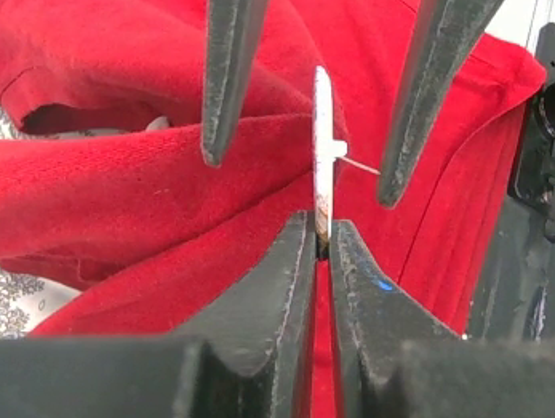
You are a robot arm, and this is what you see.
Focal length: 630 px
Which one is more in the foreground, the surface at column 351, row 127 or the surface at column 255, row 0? The surface at column 255, row 0, by the look of it.
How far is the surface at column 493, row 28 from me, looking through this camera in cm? It's roughly 55.2cm from the lens.
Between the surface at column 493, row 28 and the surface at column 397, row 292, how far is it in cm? They're about 52.1cm apart.
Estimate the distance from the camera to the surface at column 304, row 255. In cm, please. Estimated at 11.9cm.
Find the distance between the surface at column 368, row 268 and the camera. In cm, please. That's 10.8cm.
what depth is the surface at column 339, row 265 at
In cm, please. 11.3cm.
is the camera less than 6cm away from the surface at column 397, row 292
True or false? false
